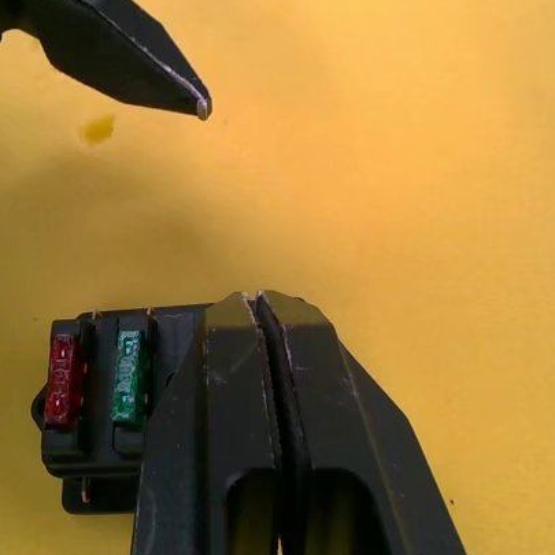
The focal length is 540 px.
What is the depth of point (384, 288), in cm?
14.7
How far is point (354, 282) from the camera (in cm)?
14.9
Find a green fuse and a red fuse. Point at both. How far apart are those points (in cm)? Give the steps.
Green fuse: at (129, 391), depth ~ 11.9 cm
Red fuse: at (65, 395), depth ~ 11.9 cm
Difference across the image ~ 1.4 cm
Depth difference = 11.9 - 11.9 = 0.0 cm
Distance = sqrt(difference across the image**2 + depth difference**2) = sqrt(1.4**2 + 0.0**2) = 1.4 cm
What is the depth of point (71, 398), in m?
0.119
